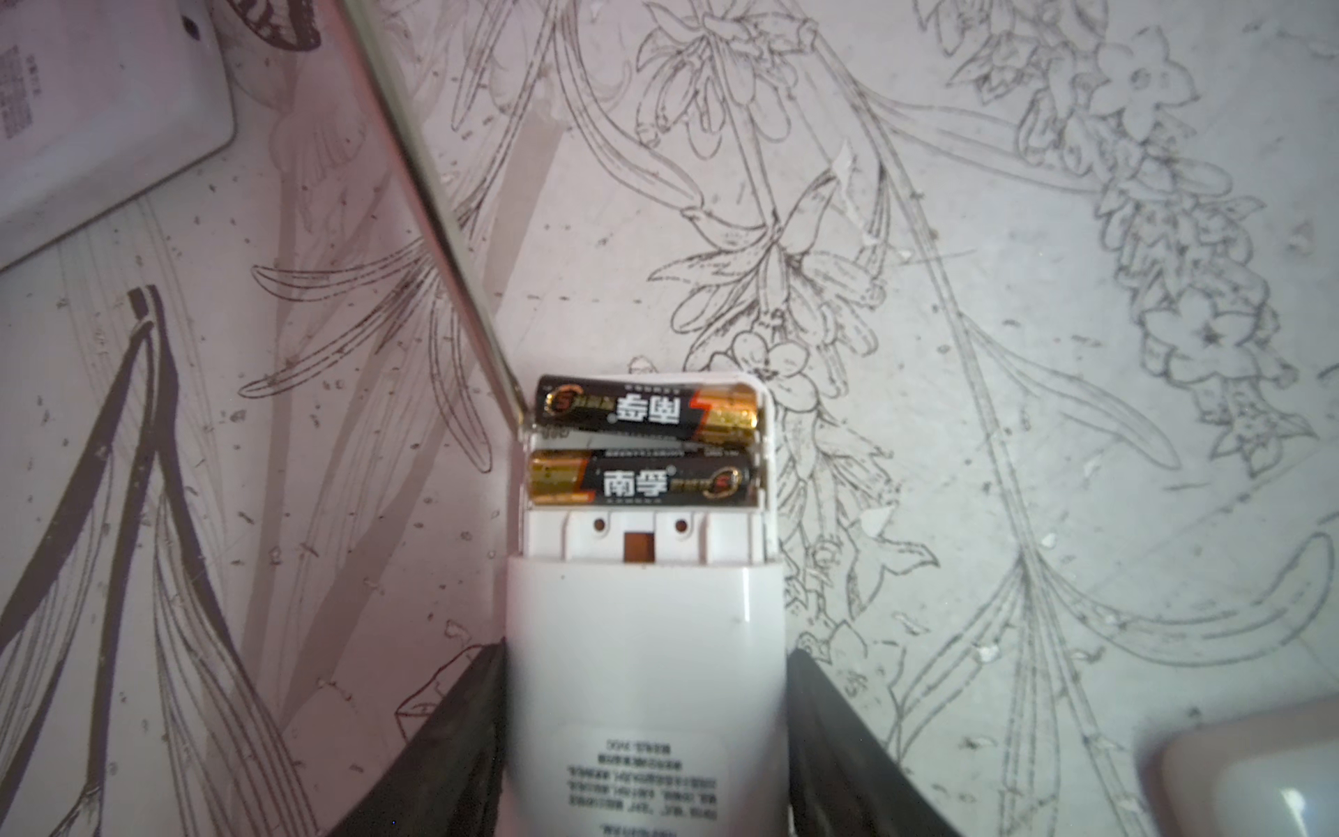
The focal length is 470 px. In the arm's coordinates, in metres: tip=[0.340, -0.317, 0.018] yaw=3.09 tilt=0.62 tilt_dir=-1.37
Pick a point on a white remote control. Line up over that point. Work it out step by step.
White remote control: pixel (646, 623)
Where the gripper would land: (639, 681)
Gap right in the image: about 0.003 m
Gap up in the image: about 0.014 m
Image right, in the arm's axes = (cos(yaw), sin(yaw)) = (cos(3.09), sin(3.09)) = (-0.999, 0.052)
Image up, in the arm's axes = (-sin(yaw), cos(yaw)) = (-0.052, -0.999)
Move = gap right * image right + gap up * image up = 0.003 * (-0.999, 0.052) + 0.014 * (-0.052, -0.999) = (-0.004, -0.014) m
New position = tip + move = (0.340, -0.317) + (-0.004, -0.014) = (0.336, -0.331) m
Length of the move = sqrt((-0.004)^2 + (-0.014)^2) = 0.015 m
Lined up before the move (within 0.02 m)? 0.015 < 0.02, so yes
